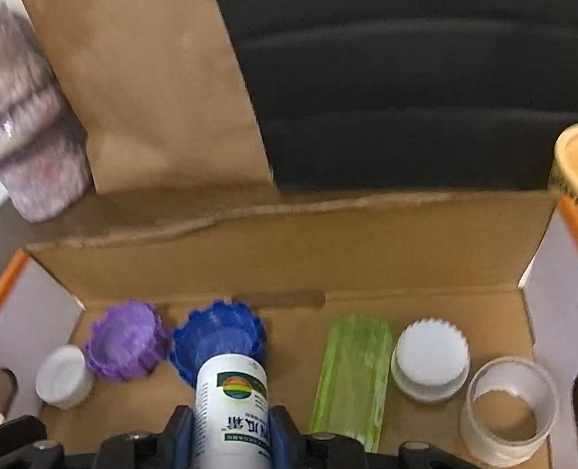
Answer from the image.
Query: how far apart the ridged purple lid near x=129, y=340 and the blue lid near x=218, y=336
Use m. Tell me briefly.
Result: About 0.060 meters.
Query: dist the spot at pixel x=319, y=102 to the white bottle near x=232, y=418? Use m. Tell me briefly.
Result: Roughly 0.231 meters.
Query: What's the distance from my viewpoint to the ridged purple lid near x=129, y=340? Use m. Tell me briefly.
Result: Somewhere near 0.240 meters.
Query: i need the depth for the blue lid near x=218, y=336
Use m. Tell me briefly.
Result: The camera is 0.227 meters from the blue lid near x=218, y=336.
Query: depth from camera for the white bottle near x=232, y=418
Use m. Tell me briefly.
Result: 0.123 meters.
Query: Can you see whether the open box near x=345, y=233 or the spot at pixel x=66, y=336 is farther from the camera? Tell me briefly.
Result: The spot at pixel x=66, y=336 lies farther out.
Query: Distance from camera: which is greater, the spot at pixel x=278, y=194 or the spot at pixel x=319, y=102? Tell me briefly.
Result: The spot at pixel x=278, y=194 is further away.
